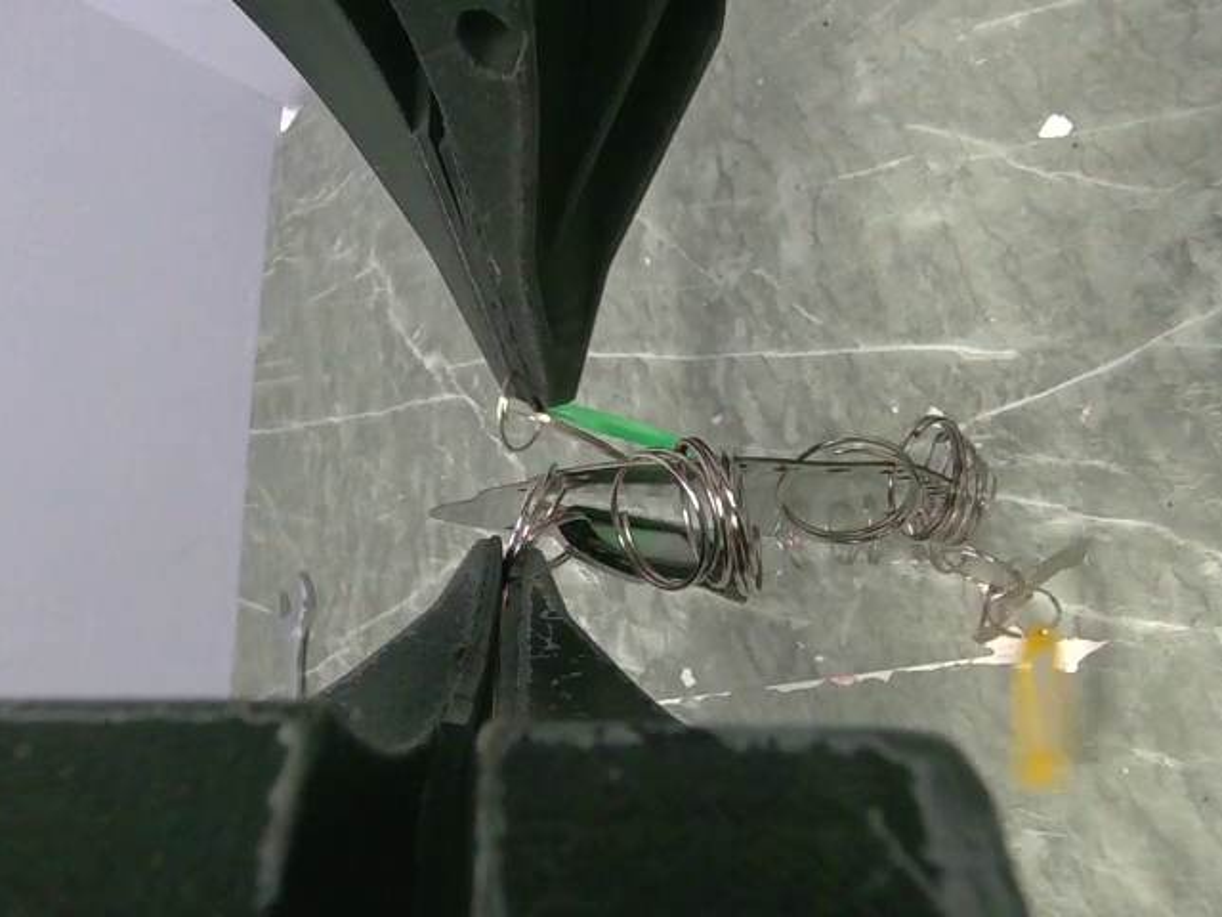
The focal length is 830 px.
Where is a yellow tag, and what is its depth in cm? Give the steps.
Pixel: (1039, 669)
Edges: (1040, 627), (1040, 788)
Span in the image = 788 - 627 = 161 px
Actual span ≈ 4.8 cm
Distance = focal length · actual span / span in the image = 830 · 4.8 / 161 = 24.7 cm
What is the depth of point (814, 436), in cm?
32.5
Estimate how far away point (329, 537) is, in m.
0.59
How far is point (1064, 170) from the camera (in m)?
0.28
